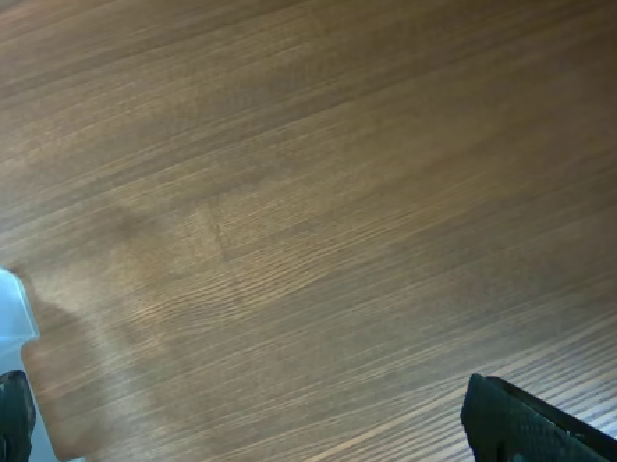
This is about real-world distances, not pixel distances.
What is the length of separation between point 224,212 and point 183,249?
0.159 feet

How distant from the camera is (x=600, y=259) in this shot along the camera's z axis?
394mm

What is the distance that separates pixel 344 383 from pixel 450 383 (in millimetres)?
81

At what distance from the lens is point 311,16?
17.56 inches

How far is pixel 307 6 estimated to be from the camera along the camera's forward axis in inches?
17.67

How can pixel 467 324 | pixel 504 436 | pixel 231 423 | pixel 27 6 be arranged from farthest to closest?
pixel 27 6, pixel 467 324, pixel 231 423, pixel 504 436

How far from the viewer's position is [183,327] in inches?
14.24

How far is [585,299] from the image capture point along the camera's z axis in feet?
1.260

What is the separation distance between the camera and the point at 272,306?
0.370m

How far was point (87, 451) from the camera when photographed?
33.3 centimetres

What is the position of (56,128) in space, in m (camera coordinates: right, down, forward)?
(-0.238, -0.097, 0.402)

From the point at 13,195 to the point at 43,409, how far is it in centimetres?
19.0

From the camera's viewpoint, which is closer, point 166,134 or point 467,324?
point 467,324

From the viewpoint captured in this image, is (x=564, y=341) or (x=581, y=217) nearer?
(x=564, y=341)

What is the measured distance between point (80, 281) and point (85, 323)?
3.6 centimetres

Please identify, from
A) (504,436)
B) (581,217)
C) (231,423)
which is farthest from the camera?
(581,217)

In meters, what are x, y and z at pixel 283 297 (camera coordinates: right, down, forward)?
(-0.022, 0.054, 0.373)

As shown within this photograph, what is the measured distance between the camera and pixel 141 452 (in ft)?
1.100

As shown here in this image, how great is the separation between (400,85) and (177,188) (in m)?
0.226

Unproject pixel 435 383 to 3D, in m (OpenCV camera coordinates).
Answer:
(0.097, 0.118, 0.361)

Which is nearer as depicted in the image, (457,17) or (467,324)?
(467,324)

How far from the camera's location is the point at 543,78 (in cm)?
43.7

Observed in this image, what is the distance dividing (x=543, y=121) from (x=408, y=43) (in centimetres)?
14.1
